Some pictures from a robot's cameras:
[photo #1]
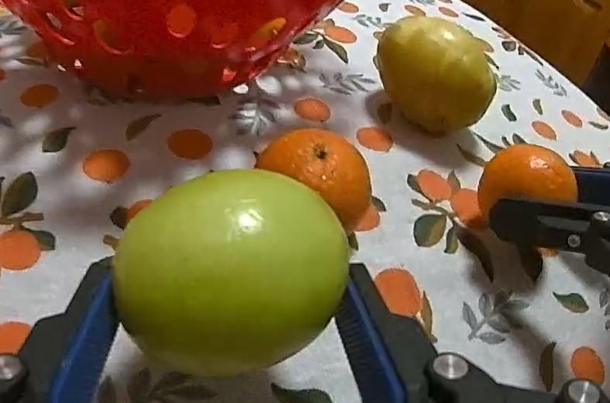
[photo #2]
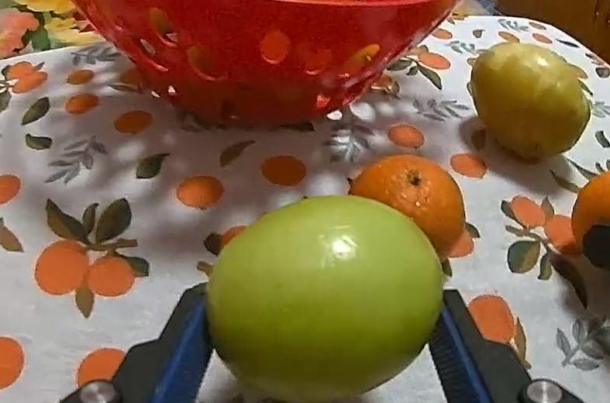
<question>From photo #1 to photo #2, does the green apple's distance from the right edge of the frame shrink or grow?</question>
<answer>Shrink</answer>
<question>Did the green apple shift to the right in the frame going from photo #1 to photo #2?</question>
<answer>Yes</answer>
